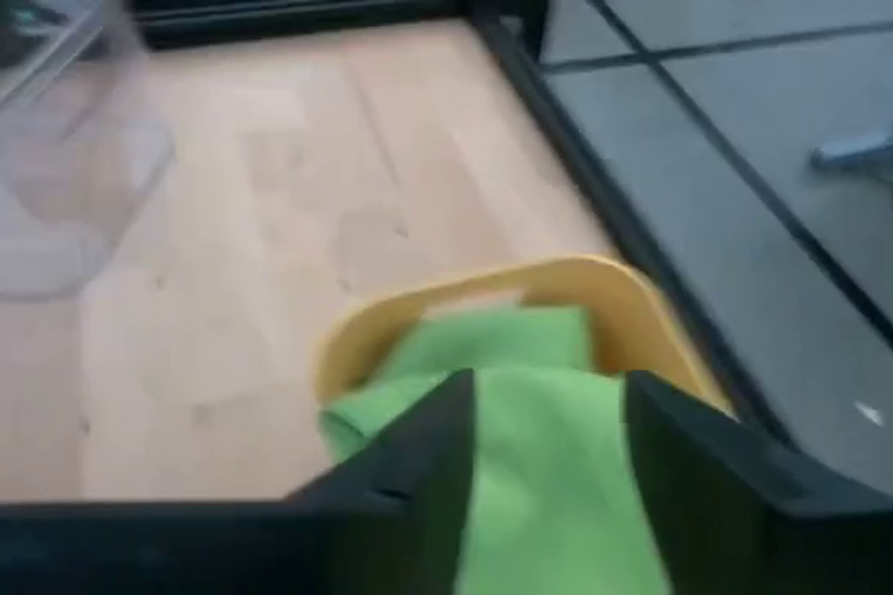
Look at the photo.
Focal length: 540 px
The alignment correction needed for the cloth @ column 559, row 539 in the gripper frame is 0.7 cm right and 7.4 cm down.
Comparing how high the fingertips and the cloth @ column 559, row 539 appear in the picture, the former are higher.
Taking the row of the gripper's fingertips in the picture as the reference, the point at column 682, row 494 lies below it.
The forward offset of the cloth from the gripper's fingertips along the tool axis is 3.5 cm.
